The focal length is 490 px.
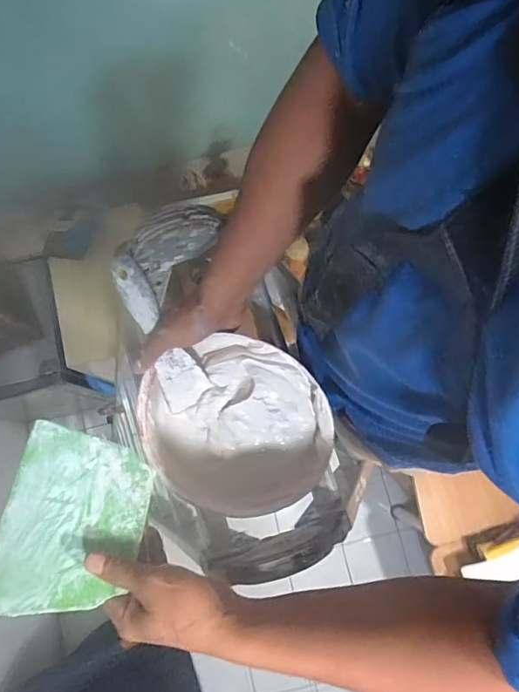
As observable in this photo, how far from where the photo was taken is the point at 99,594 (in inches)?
16.34

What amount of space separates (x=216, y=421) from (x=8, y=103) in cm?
147.4

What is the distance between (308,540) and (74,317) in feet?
4.242

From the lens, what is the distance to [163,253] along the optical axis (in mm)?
534

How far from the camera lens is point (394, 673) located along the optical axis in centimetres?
34.7

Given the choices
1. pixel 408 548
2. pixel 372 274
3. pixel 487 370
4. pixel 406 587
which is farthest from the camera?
pixel 408 548

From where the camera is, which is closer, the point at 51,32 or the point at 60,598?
the point at 60,598

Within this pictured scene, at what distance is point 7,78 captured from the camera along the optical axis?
1455mm

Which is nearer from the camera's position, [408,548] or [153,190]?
[153,190]

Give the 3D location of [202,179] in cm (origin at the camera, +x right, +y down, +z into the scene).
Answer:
(-21.8, -63.3, 188.9)

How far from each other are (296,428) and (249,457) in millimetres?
63

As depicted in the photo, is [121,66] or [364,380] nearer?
[364,380]

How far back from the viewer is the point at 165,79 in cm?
181.0

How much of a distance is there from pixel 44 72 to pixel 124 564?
1.598 m

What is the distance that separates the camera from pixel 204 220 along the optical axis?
1.632 feet

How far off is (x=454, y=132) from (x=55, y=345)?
1.756 m

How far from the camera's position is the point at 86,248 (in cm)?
155.8

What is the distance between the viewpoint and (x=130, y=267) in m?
0.505

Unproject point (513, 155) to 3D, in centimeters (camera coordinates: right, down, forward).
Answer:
(11.2, -8.4, 22.1)

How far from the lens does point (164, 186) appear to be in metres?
1.833

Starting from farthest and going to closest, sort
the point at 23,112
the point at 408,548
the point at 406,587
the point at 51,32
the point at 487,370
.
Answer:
1. the point at 408,548
2. the point at 23,112
3. the point at 51,32
4. the point at 406,587
5. the point at 487,370

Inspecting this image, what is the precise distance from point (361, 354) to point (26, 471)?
327mm

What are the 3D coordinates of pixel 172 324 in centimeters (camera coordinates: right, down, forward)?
(-9.0, -2.2, 51.0)
